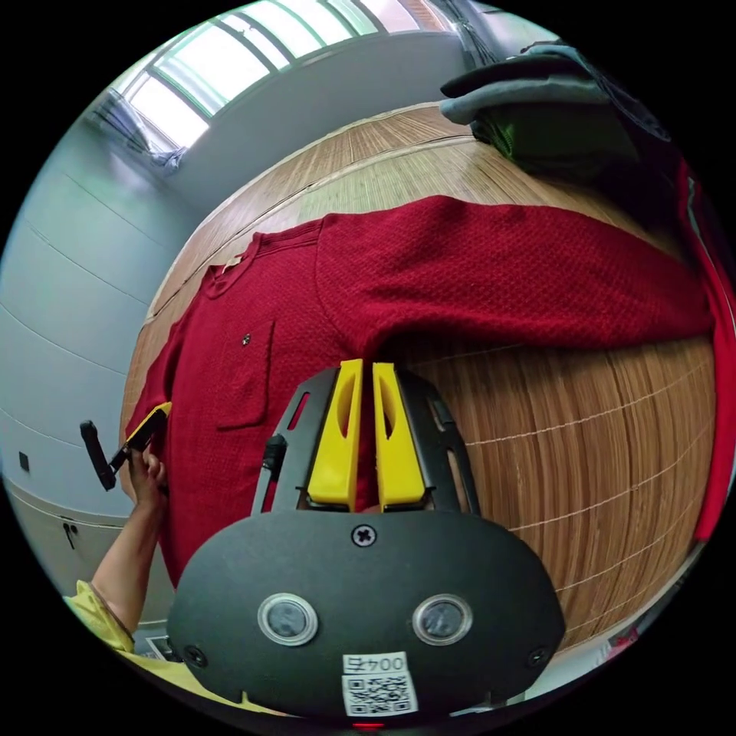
| depth at the point at (556,336) | 11.7cm |
| depth at the point at (551,390) | 12.3cm |
| depth at the point at (222,458) | 21.2cm |
| depth at the point at (436,201) | 18.6cm |
| depth at the point at (280,261) | 28.0cm |
| depth at the point at (249,470) | 19.1cm |
| camera-to-point at (388,319) distance | 14.3cm |
| real distance the point at (436,201) to the point at (388,319) | 17.2cm |
